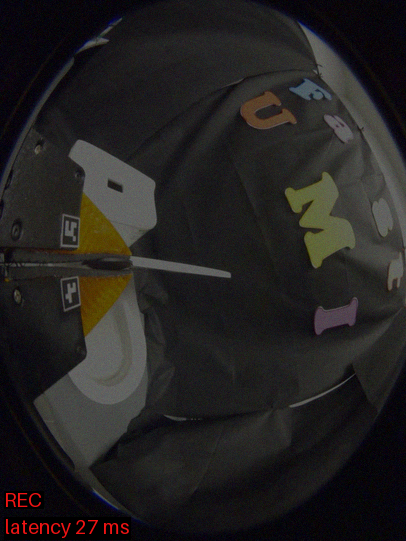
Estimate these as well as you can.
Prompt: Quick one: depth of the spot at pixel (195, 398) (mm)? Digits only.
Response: 908

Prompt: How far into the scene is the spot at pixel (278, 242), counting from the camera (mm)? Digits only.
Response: 787

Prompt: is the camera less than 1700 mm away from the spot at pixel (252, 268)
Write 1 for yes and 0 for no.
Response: 1

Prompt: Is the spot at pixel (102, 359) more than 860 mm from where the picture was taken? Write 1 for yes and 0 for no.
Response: 0

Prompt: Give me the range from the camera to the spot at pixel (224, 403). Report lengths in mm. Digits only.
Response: 825

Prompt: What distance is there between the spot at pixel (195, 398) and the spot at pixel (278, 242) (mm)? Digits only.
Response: 1035

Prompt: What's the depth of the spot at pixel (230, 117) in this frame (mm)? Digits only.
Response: 824

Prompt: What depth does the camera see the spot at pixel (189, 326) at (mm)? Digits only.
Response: 1092

